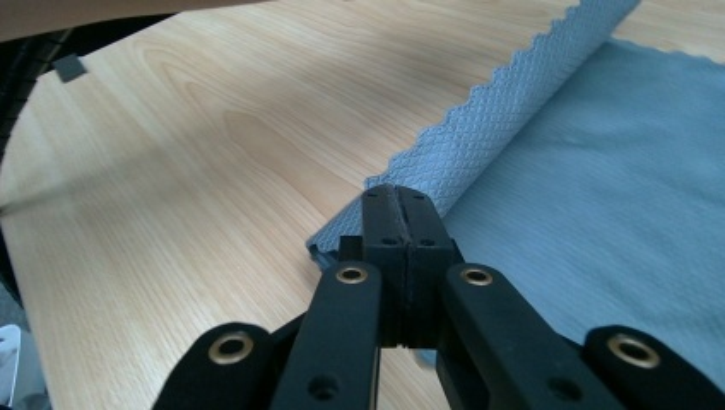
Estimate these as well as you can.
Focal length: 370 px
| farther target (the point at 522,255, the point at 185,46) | the point at 185,46 |
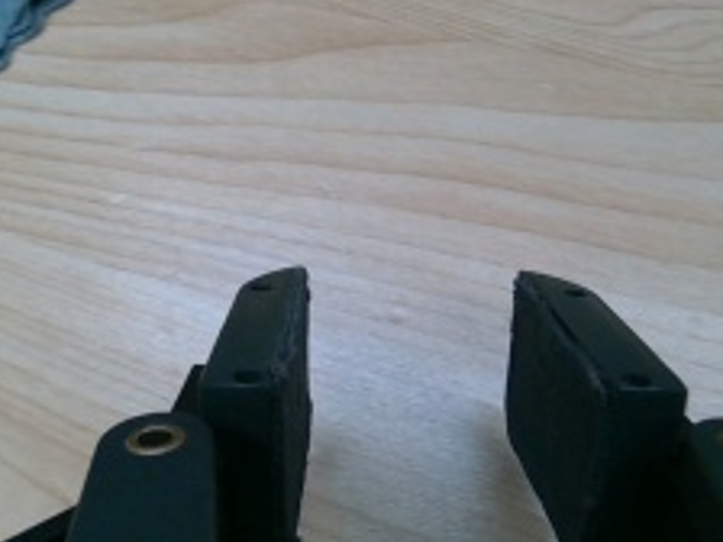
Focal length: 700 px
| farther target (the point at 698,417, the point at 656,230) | the point at 656,230 |
